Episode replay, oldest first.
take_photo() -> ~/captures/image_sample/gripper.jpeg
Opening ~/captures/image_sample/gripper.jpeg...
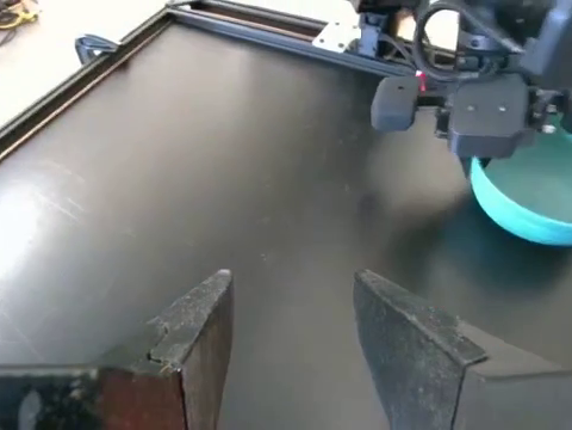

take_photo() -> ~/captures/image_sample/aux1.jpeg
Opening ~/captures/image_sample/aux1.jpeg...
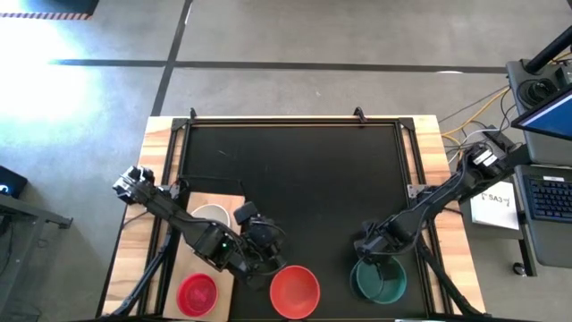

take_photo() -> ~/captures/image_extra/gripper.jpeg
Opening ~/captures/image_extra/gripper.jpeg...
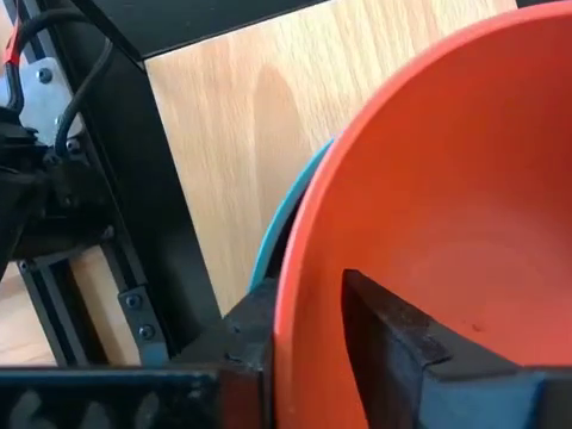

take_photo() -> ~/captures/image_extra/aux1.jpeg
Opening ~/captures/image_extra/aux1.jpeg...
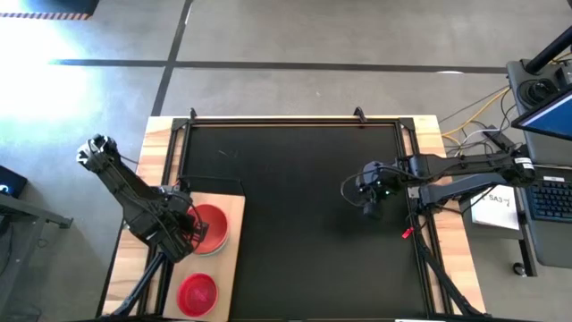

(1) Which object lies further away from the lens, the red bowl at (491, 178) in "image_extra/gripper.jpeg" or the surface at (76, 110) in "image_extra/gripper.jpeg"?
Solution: the surface at (76, 110) in "image_extra/gripper.jpeg"
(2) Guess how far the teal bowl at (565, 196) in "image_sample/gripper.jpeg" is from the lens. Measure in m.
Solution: 0.409 meters
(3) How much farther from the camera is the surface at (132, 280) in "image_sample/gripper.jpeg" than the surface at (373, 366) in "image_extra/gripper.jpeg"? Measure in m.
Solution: 0.301 meters
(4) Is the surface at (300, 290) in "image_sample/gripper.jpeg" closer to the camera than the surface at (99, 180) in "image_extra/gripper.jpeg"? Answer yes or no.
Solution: no
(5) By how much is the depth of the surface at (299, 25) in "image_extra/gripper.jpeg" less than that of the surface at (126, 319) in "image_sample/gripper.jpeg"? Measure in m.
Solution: 0.150 meters
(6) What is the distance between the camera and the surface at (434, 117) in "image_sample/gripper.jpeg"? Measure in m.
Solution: 0.506 meters
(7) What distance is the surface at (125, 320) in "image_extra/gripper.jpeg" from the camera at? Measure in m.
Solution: 0.252 meters
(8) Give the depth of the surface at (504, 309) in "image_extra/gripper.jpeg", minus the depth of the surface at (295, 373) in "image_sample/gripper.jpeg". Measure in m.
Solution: -0.186 meters
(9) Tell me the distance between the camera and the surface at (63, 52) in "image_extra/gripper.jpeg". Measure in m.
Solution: 0.238 meters
